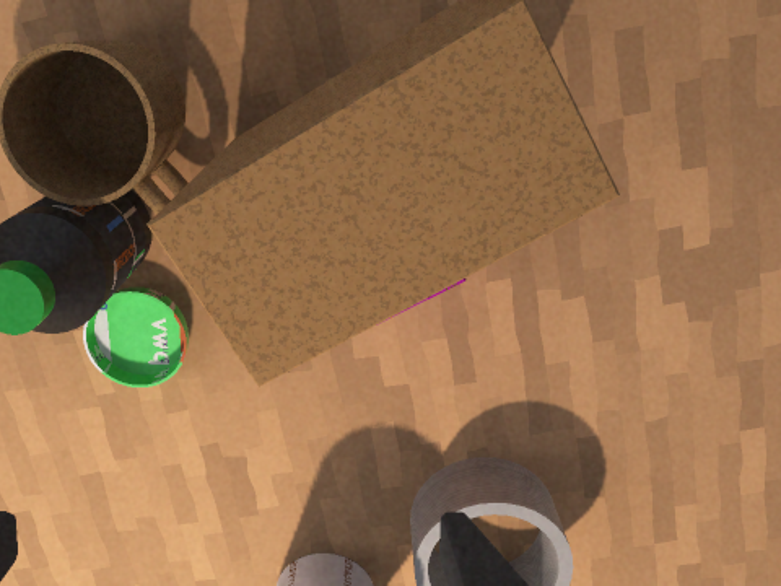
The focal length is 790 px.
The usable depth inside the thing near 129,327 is 1.1cm.
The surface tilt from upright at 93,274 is 35°.
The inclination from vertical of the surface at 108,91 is 90°.
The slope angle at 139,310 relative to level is 0°.
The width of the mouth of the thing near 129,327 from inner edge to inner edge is 5.7cm.
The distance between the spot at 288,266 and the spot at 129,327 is 23.3cm.
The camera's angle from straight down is 20°.
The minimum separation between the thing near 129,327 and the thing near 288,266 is 8.1cm.
